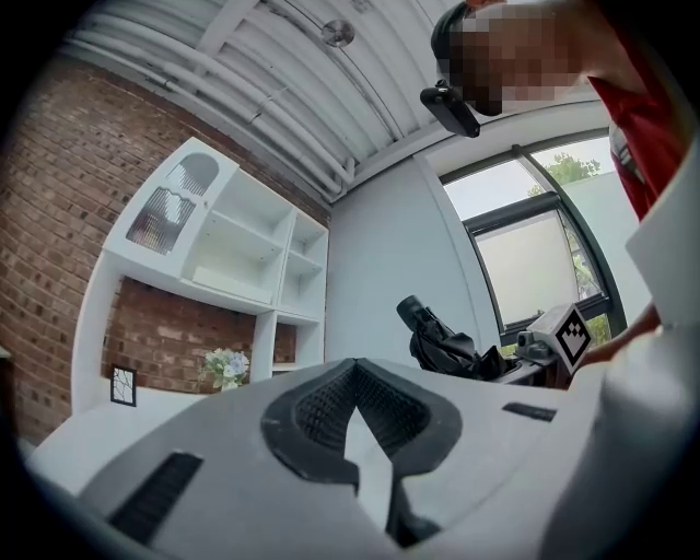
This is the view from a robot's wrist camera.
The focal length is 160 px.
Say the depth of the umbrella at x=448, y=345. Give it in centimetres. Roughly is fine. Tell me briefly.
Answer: The camera sees the umbrella at x=448, y=345 at a depth of 18 centimetres.
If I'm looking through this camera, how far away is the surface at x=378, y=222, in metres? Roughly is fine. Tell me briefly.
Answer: The distance from the camera to the surface at x=378, y=222 is 1.38 metres.
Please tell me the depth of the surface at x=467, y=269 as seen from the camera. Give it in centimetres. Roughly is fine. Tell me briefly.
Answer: The surface at x=467, y=269 lies at roughly 82 centimetres from the camera.
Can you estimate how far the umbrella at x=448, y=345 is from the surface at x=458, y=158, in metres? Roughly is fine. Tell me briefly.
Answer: The 3D distance between the surface at x=458, y=158 and the umbrella at x=448, y=345 comes to 1.92 metres.
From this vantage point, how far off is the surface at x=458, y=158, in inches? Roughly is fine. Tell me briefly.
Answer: From the viewpoint of this photo, the surface at x=458, y=158 is 49 inches away.
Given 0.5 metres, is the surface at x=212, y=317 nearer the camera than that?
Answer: No.
